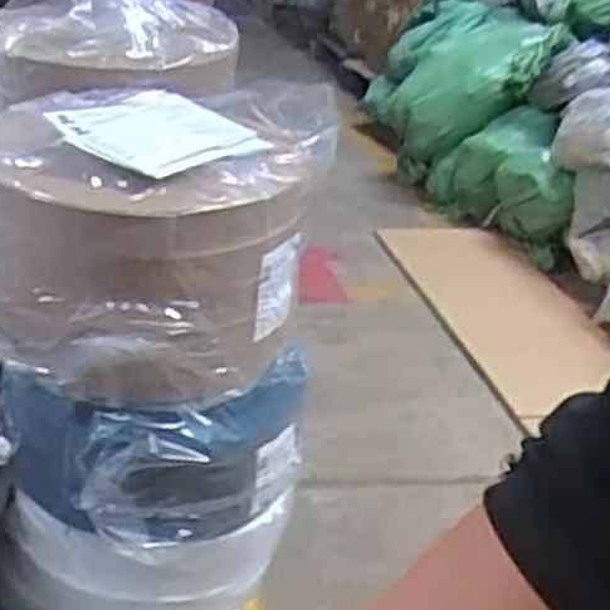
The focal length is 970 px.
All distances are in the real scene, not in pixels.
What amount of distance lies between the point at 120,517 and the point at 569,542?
705mm

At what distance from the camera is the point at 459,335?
2369 mm

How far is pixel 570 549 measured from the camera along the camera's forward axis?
1.105 ft

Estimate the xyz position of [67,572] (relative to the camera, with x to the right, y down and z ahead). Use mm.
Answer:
(-258, 292, 1021)

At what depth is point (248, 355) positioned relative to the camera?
973mm

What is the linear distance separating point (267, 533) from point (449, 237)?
186.9 centimetres

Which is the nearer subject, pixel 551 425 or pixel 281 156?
pixel 551 425

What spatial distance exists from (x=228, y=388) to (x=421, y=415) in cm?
110.0

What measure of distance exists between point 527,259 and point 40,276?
2060mm

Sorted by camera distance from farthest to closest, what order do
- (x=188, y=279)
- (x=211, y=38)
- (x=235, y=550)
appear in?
(x=211, y=38), (x=235, y=550), (x=188, y=279)

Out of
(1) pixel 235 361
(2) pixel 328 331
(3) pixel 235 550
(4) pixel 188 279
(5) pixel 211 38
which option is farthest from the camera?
(2) pixel 328 331

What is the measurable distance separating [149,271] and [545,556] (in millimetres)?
574

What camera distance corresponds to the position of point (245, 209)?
0.877 meters

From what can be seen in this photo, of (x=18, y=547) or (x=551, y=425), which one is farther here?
(x=18, y=547)

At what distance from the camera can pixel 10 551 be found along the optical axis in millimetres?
1090

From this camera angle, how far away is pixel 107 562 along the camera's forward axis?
39.11 inches

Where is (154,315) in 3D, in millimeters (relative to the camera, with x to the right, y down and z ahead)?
(-138, 9, 879)

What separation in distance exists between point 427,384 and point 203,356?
4.166ft

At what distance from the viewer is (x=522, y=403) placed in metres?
2.086

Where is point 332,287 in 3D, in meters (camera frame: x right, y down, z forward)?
(0.064, -0.043, 2.522)

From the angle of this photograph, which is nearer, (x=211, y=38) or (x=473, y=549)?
(x=473, y=549)

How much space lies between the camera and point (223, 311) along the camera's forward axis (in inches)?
36.02

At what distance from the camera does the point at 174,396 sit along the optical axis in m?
0.939
